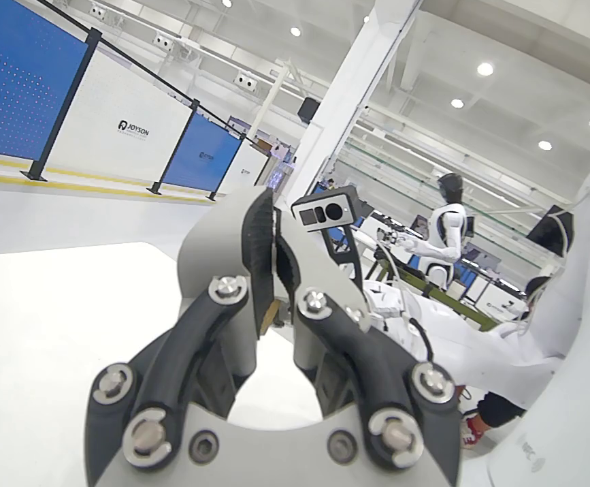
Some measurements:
- the spot at (162, 96) camera depth: 287 centimetres
- the spot at (585, 78) distance to camera: 611 centimetres
- viewer distance to the spot at (152, 114): 290 centimetres
- proximity winner the spot at (265, 20) vs the spot at (535, 451): the spot at (535, 451)
- the spot at (517, 75) observed depth: 673 centimetres
